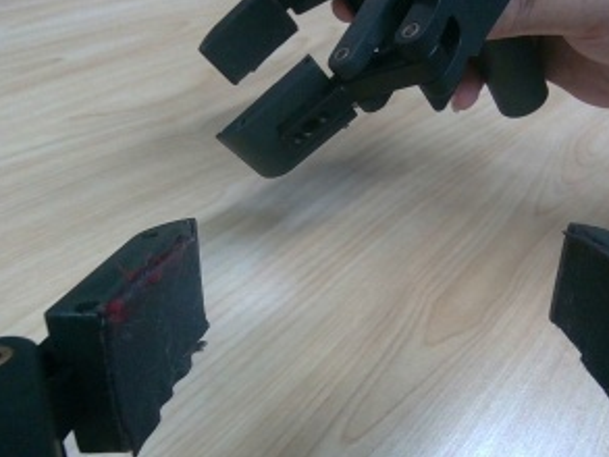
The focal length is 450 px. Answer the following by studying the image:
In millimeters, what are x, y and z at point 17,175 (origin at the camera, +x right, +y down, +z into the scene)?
(-142, -26, 235)

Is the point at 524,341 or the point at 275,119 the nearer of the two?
the point at 275,119

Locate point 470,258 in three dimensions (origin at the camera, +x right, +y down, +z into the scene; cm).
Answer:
(9.1, 1.7, 24.0)

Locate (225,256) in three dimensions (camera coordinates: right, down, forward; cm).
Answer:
(-3.8, 1.4, 22.1)

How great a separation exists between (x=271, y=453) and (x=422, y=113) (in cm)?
24.9

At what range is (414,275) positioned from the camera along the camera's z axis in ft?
0.749

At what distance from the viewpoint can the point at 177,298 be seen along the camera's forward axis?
0.086 metres

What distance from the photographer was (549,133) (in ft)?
1.090

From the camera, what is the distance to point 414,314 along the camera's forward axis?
213 millimetres

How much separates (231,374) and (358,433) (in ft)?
0.182

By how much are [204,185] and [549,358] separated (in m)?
0.195

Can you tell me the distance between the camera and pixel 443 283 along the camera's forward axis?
22.8 centimetres

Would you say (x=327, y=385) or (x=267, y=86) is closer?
(x=327, y=385)

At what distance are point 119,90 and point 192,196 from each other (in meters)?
0.101

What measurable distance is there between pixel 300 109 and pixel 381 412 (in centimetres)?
12.4

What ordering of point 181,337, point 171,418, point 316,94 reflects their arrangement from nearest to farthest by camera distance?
point 181,337 < point 316,94 < point 171,418

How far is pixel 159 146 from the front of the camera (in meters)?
0.263

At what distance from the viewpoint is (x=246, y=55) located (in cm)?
21.0

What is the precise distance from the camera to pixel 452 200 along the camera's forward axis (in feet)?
0.880

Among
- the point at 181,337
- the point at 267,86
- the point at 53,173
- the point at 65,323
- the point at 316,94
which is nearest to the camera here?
the point at 65,323

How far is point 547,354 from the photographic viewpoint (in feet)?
0.683

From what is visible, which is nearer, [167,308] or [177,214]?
[167,308]

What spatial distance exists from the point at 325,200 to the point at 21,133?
0.551 ft
